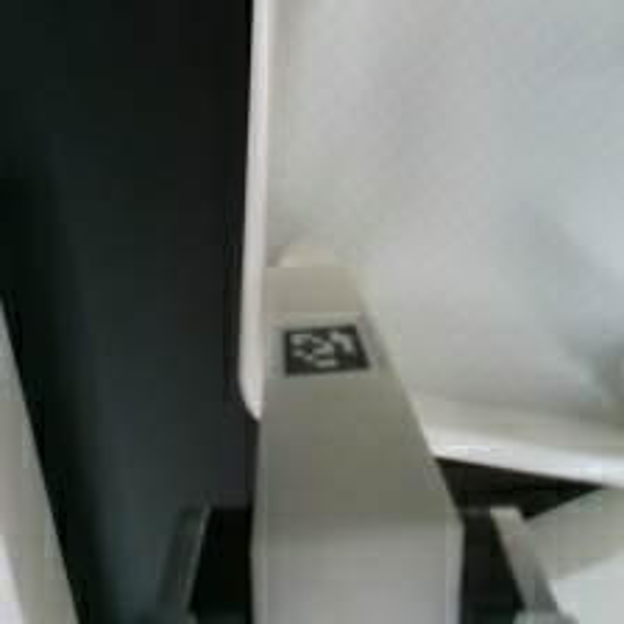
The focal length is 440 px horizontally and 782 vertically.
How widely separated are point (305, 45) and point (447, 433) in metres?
0.108

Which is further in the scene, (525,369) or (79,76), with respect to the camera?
(525,369)

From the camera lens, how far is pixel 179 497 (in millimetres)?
211

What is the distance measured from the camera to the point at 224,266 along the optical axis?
19.7cm

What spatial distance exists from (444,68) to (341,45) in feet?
0.146

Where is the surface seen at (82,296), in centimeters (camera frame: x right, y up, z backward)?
(-10.5, 0.3, -19.7)

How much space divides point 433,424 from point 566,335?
0.236 feet

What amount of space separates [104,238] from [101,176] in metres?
0.015

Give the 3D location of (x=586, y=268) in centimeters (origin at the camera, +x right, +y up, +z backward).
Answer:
(12.3, 1.0, -20.1)

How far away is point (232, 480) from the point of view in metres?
0.210

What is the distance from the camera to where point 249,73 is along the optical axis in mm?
187

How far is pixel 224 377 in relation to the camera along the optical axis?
8.03 inches

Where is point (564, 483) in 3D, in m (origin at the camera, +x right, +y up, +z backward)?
(0.120, -0.048, -0.213)

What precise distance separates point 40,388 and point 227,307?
0.289 feet

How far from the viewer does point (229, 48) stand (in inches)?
7.31

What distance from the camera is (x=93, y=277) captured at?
0.644ft

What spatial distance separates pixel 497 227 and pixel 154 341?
158 mm

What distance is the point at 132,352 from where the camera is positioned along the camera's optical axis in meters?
0.201

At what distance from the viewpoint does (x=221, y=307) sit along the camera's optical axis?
0.200m
